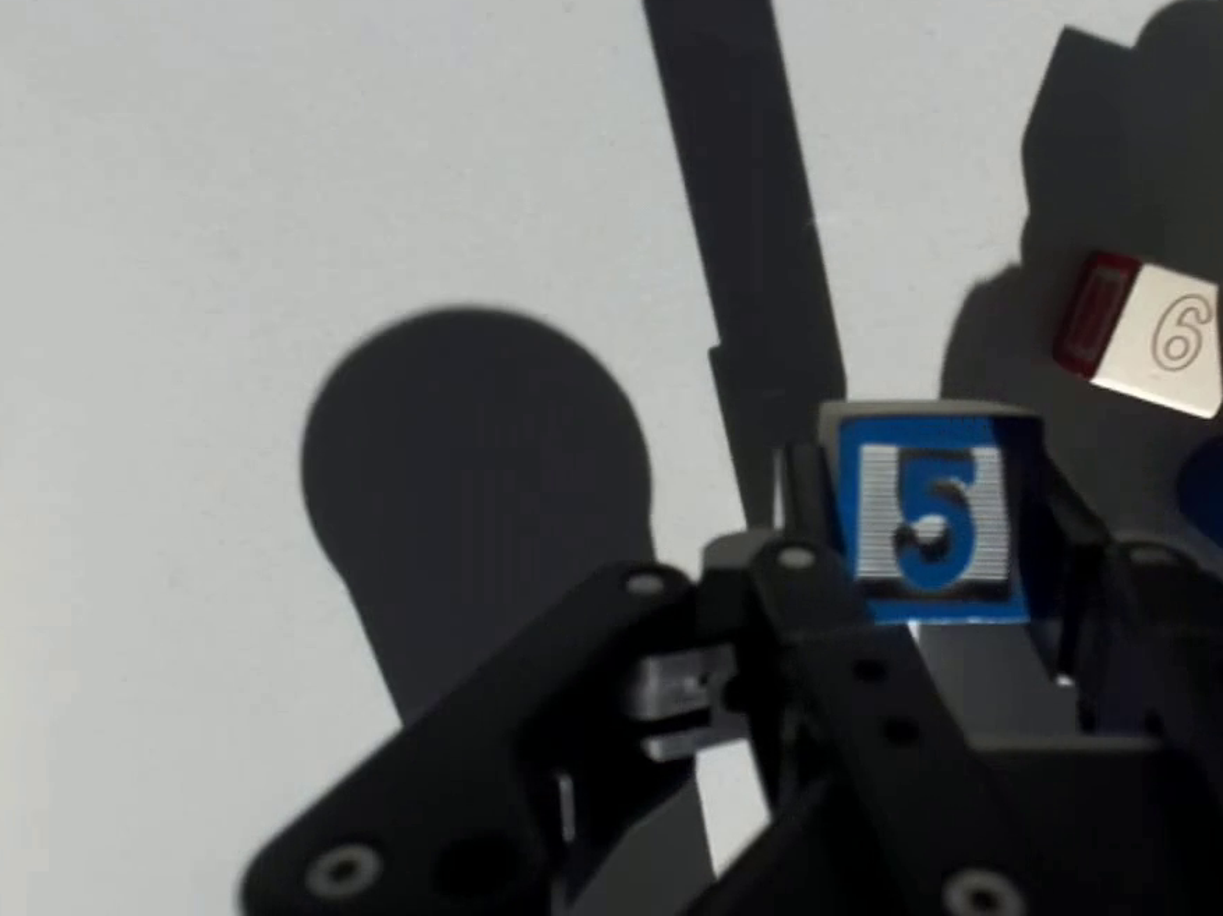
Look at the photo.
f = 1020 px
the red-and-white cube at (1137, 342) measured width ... 4 cm
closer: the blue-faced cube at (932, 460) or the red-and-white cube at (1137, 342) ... the blue-faced cube
